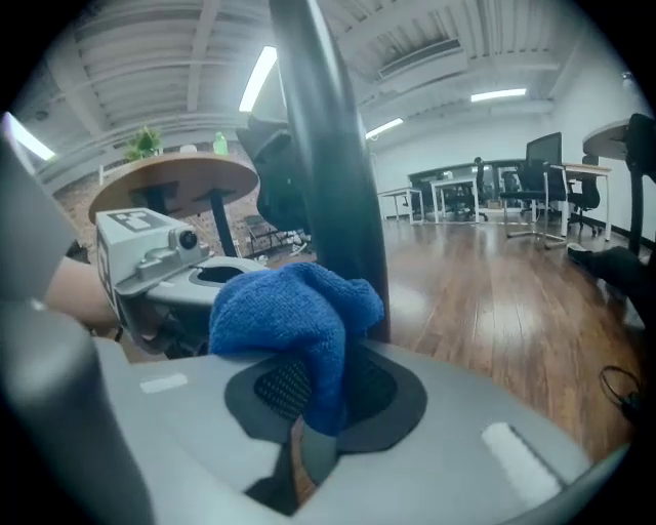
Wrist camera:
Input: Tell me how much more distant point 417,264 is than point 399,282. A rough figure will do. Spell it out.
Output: One hundred eighty-four millimetres
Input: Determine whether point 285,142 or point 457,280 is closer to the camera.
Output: Point 285,142
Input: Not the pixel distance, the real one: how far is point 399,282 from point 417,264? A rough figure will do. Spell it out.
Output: Three hundred nine millimetres
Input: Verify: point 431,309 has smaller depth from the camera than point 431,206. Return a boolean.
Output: True
